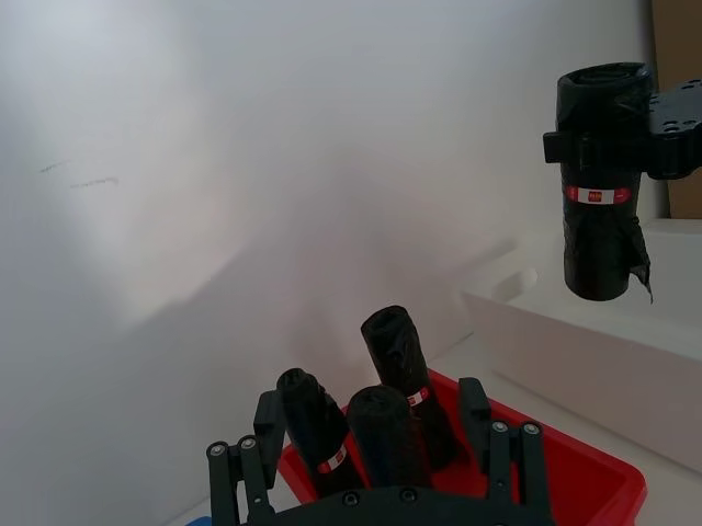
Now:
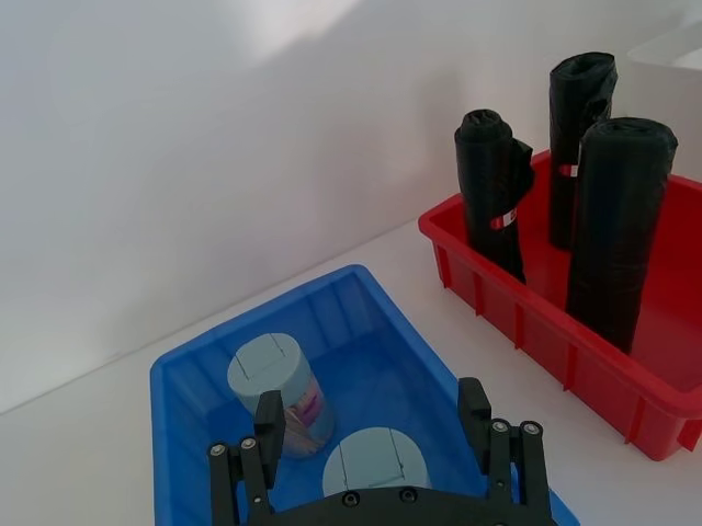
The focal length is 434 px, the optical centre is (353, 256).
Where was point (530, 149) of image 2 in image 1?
[335, 403]
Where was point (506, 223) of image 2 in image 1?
[333, 466]
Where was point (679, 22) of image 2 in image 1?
[515, 243]
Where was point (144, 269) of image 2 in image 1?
out of view
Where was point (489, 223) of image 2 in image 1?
[317, 468]
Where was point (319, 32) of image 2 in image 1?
[188, 296]
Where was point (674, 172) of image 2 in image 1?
[519, 380]
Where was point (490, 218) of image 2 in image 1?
[317, 464]
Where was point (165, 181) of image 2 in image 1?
[36, 441]
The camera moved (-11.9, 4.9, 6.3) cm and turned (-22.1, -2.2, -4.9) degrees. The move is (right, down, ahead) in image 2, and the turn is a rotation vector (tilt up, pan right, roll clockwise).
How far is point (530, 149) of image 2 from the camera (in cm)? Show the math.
In image 1: (335, 403)
Lens distortion: small
Without the rotation = (335, 403) rotated by (22.1, 2.2, 4.9) degrees = (348, 229)
Parallax in x = 348 − 530 = -182 px
Pixels from centre = 348 − 353 = -5 px
Depth = (focal length × move right − pixels from centre × move ahead) ÷ parallax = (434 × (-11.9) − (-5) × 6.3) ÷ (-182) = (-5164.6 − (-31.5)) ÷ (-182) = -5133.1 ÷ (-182) = 28.2 cm
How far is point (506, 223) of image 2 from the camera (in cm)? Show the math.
In image 1: (333, 466)
Lens distortion: small
Without the rotation = (333, 466) rotated by (22.1, 2.2, 4.9) degrees = (342, 283)
Parallax in x = 342 − 506 = -164 px
Pixels from centre = 342 − 353 = -11 px
Depth = (focal length × move right − pixels from centre × move ahead) ÷ parallax = (434 × (-11.9) − (-11) × 6.3) ÷ (-164) = (-5164.6 − (-69.3)) ÷ (-164) = -5095.3 ÷ (-164) = 31.1 cm
